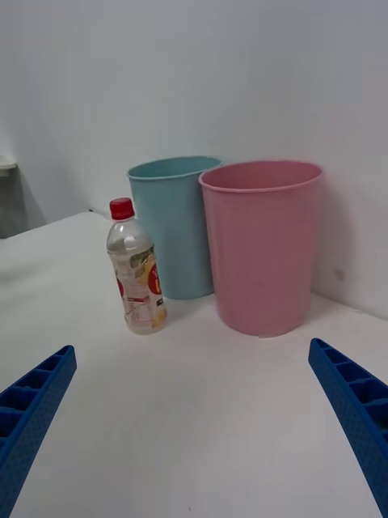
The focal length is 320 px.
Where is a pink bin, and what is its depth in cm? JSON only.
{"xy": [259, 243], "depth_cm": 39.8}
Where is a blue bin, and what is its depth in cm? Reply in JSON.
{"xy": [175, 227], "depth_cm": 50.5}
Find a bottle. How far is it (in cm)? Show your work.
Position in the image: (137, 279)
Endpoints: (113, 271), (154, 260)
Size in pixels = sqrt((154 - 113)**2 + (271 - 260)**2) = 42 px
True size ~ 6.0 cm
Distance = focal length * true size / size in pixels = 320 * 6.0 / 42 = 45.7 cm
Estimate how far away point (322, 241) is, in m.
0.496
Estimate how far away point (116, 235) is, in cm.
43.5
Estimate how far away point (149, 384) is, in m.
0.411
